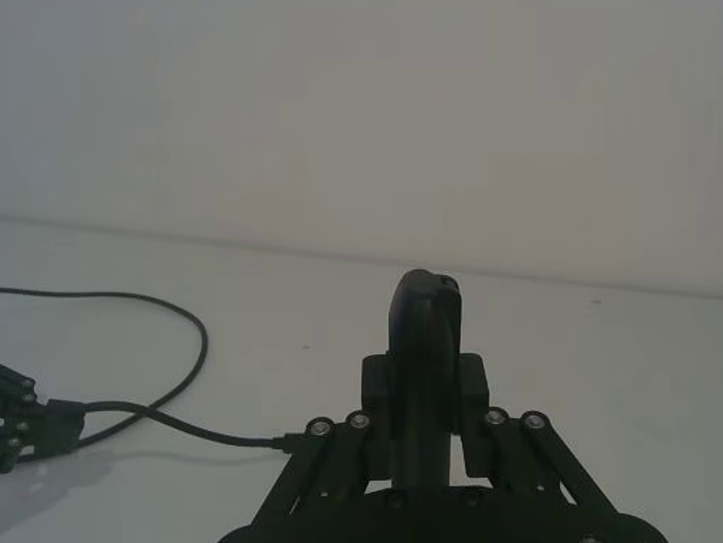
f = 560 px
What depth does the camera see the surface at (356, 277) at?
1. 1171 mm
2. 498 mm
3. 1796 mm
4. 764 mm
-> 2
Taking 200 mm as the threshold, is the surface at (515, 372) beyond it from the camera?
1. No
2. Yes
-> 2
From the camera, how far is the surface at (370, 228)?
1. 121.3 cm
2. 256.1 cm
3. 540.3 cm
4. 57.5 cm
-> 4
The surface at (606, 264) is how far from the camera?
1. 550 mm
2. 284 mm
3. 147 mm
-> 1
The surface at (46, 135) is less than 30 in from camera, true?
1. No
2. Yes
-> 2
